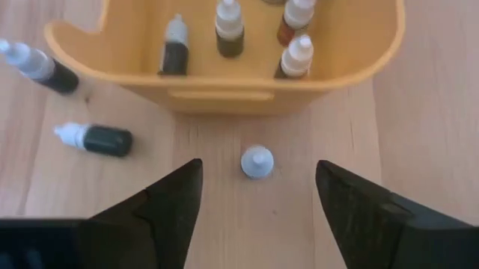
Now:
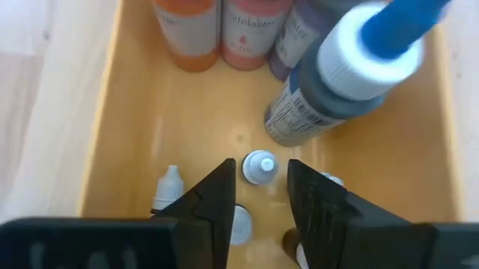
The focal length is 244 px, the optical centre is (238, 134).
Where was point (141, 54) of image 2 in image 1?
out of view
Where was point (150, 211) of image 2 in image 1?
[161, 52]
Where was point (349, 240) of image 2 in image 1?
on the gripper
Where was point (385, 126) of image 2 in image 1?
out of view
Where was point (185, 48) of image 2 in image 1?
out of view
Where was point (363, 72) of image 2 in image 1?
out of view
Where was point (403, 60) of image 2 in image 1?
out of view
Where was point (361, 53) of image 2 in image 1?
out of view
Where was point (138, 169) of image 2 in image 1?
[150, 26]
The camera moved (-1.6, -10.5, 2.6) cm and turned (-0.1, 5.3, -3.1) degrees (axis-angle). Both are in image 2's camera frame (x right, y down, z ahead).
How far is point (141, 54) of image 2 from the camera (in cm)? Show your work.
In image 1: out of view, so can't triangulate
Estimated depth ≈ 14.2 cm
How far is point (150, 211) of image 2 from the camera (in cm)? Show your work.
In image 1: (161, 52)
Lens distortion: small
Corrected for the turn = (161, 52) rotated by (0.1, -5.3, 3.1) degrees = (140, 44)
Parallax in y = 44 - 211 = -167 px
Pixels from centre = 44 - 134 = -90 px
Depth = (focal length · move down - pixels from centre · move ahead) / parallax = (244 · (-10.5) - (-90) · 2.6) / (-167) = (-2562 - (-234)) / (-167) = -2328 / (-167) = 13.9 cm
